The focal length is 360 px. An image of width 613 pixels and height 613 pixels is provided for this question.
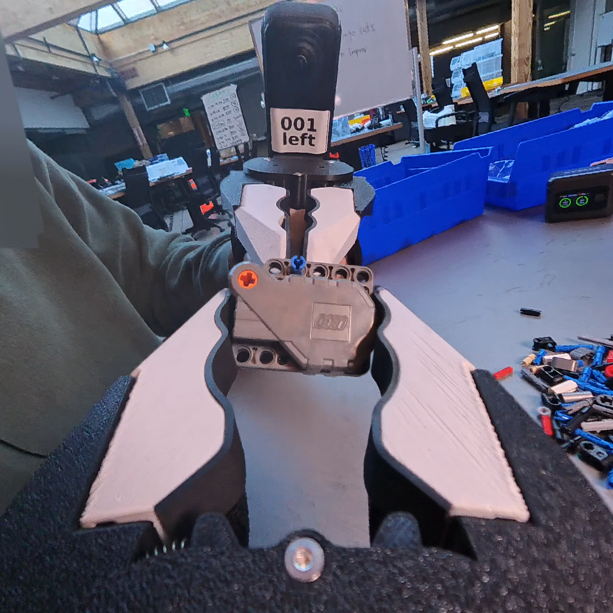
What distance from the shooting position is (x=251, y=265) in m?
0.12

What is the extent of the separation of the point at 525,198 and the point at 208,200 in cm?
475.1

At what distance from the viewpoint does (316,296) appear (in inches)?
4.78

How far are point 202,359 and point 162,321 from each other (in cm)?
36.7

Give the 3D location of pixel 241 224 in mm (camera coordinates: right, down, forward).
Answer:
(-31, -38, 174)

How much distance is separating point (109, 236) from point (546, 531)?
1.427 ft

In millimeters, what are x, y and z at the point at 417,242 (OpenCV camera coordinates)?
(172, -99, 575)

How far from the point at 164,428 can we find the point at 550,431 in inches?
8.97

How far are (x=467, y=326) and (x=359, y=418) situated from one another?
14.7 centimetres

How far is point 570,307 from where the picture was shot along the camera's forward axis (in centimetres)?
32.4

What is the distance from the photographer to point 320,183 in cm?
23.2

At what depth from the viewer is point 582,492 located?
0.207ft

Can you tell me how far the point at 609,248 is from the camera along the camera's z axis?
407 millimetres

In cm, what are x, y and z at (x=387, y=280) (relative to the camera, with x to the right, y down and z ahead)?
(10.5, -3.3, 47.9)

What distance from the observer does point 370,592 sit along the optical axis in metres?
0.05

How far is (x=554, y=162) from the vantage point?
0.55 meters

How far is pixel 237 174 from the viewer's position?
24.2cm

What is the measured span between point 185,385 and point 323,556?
0.05 m
